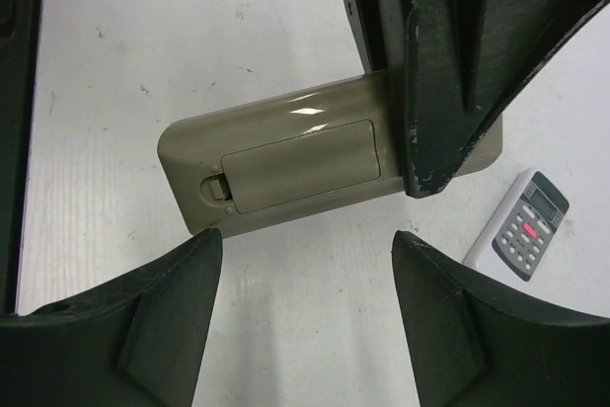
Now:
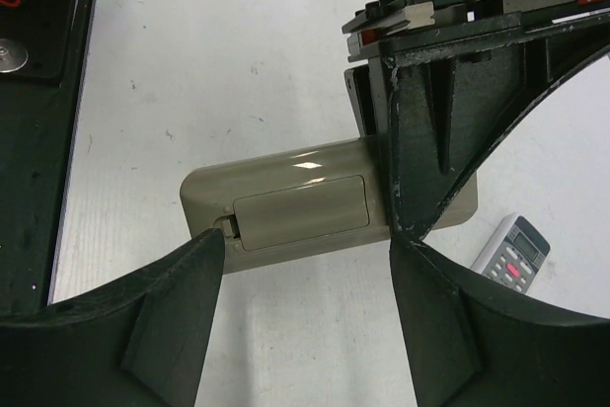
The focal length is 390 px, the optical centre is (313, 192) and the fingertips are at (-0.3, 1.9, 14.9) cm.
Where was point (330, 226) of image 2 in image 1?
[336, 180]
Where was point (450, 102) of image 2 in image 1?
[480, 23]
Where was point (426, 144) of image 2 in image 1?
[448, 78]
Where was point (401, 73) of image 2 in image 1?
out of view
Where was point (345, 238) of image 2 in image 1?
[353, 193]
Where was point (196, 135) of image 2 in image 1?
[176, 90]
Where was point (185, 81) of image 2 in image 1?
[160, 28]
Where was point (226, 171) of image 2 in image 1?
[211, 122]
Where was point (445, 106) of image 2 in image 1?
[474, 28]
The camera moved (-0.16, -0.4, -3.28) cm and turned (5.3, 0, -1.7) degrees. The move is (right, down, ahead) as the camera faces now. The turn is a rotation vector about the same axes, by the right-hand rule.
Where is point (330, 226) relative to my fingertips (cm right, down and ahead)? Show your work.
Same point in image 1: (336, 180)
Lens distortion: small
With the camera's turn undone = (336, 180) rotated by (-5.3, 0, 1.7) degrees = (336, 217)
Shift in y = 217 - 226 = -9 px, too small to triangulate
Depth by eye: about 16.6 cm
Right of the camera = (x - centre x) * depth / focal length = (330 - 313) * 16.6 / 390 = 0.7 cm
Down from the camera = (y - centre y) * depth / focal length = (226 - 192) * 16.6 / 390 = 1.4 cm
From the fingertips = (right, down, depth) - fingertips = (0.7, 1.4, 16.6) - (-0.3, 1.9, 14.9) = (1.0, -0.5, 1.7) cm
Between the fingers? maybe
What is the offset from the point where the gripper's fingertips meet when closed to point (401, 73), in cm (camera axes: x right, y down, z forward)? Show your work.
Same point in image 1: out of view, so can't triangulate
Depth by eye: about 13.7 cm
Right of the camera = (x - centre x) * depth / focal length = (401 - 313) * 13.7 / 390 = 3.1 cm
Down from the camera = (y - centre y) * depth / focal length = (73 - 192) * 13.7 / 390 = -4.2 cm
From the fingertips = (right, down, depth) - fingertips = (3.1, -4.2, 13.7) - (-0.3, 1.9, 14.9) = (3.4, -6.1, -1.2) cm
Between the fingers? no
